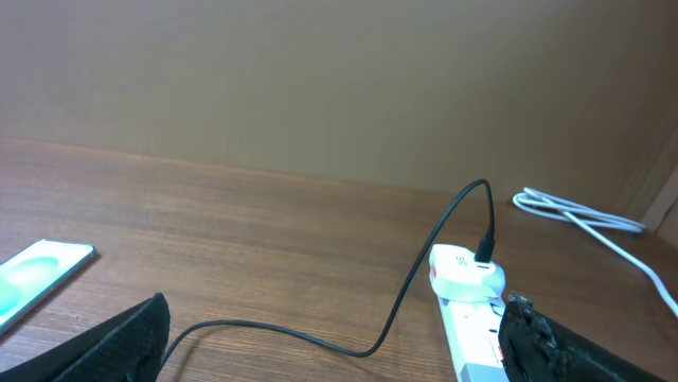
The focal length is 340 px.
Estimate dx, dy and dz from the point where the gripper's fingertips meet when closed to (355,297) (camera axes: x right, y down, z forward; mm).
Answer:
(21, 80, 272)

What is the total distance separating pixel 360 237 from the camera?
47.5 centimetres

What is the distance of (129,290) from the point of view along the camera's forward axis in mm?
340

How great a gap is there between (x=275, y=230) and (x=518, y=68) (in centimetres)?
45.6

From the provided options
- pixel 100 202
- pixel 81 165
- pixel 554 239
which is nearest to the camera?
pixel 100 202

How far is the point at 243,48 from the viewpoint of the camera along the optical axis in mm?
555

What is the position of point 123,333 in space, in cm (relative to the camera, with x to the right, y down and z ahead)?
(-4.6, 3.1, 7.4)

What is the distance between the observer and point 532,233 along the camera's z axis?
0.542 meters

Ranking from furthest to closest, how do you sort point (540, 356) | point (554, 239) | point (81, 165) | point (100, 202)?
point (81, 165)
point (554, 239)
point (100, 202)
point (540, 356)

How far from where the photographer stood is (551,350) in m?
0.073

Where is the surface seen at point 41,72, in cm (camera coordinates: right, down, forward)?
(-51.1, -20.4, 59.2)

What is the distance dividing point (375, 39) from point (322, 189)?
25.7cm

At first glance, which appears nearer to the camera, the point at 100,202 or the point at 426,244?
the point at 426,244

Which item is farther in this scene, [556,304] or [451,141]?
[451,141]

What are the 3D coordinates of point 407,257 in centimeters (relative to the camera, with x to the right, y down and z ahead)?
(9.3, 8.7, 44.5)

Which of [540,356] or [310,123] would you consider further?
[310,123]

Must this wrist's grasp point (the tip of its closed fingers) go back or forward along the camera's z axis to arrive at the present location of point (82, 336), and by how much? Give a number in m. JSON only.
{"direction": "back", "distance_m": 0.026}

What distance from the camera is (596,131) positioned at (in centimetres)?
57.9

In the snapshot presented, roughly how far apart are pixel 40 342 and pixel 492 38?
0.651 metres

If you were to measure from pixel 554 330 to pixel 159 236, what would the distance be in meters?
0.441

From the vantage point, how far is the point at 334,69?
22.08 inches

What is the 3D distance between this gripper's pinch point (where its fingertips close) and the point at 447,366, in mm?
258

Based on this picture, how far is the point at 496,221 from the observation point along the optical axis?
1.856 ft

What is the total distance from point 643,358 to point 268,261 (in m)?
0.397

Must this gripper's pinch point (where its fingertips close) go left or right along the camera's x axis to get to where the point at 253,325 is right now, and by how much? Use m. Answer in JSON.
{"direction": "left", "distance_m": 0.076}

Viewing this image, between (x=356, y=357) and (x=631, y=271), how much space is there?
17.13 inches

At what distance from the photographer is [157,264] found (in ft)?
1.240
